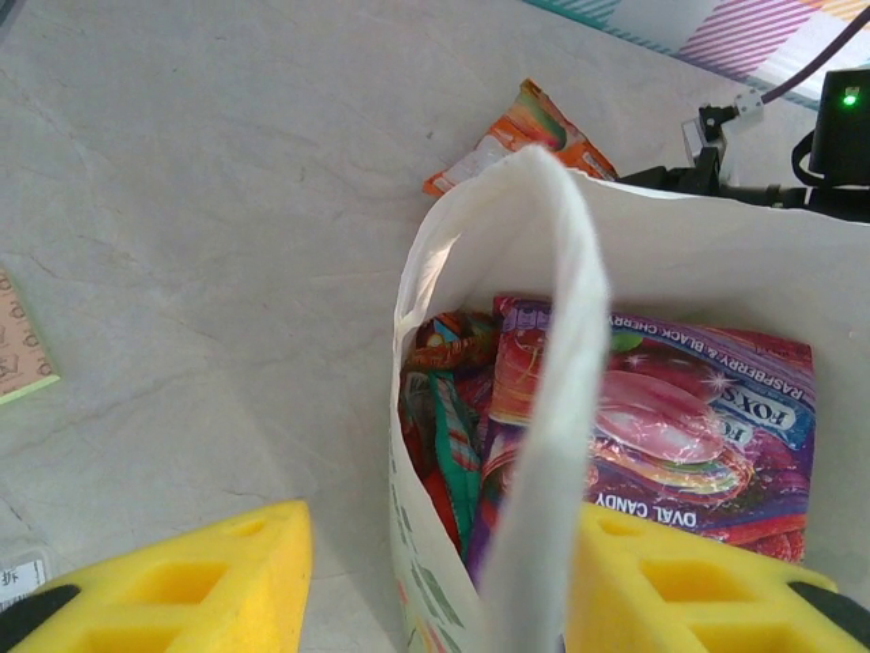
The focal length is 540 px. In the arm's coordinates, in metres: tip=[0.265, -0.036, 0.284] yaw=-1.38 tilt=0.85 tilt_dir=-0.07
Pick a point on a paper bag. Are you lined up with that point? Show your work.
Paper bag: at (689, 259)
Spot straight below the gripper: (312, 529)
Gap right in the image ≈ 0.111 m
Gap up in the image ≈ 0.091 m
Image right, in the arm's axes = (cos(yaw), sin(yaw)) = (cos(-1.38), sin(-1.38)) = (0.190, -0.982)
Image up, in the arm's axes = (-sin(yaw), cos(yaw)) = (0.982, 0.190)
Move = gap right · image right + gap up · image up = 0.111 · (0.190, -0.982) + 0.091 · (0.982, 0.190) = (0.110, -0.092) m
Target = tip + move = (0.265, -0.036) + (0.110, -0.092) = (0.375, -0.128) m
Distance to move = √(0.110² + (-0.092)²) = 0.143 m
Lined up (within 0.02 m)? 0.143 ≥ 0.02, so no
